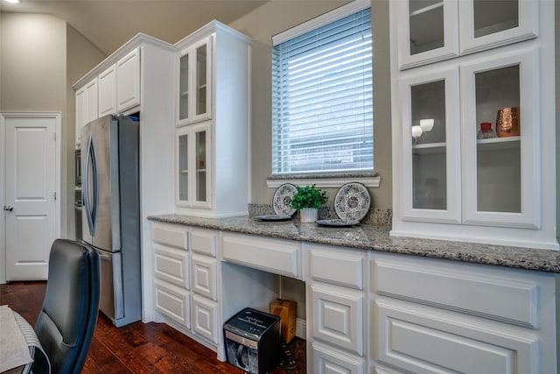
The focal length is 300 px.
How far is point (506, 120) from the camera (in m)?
1.316
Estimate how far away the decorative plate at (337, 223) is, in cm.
197.3
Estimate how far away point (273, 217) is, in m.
2.316
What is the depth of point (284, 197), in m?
2.498
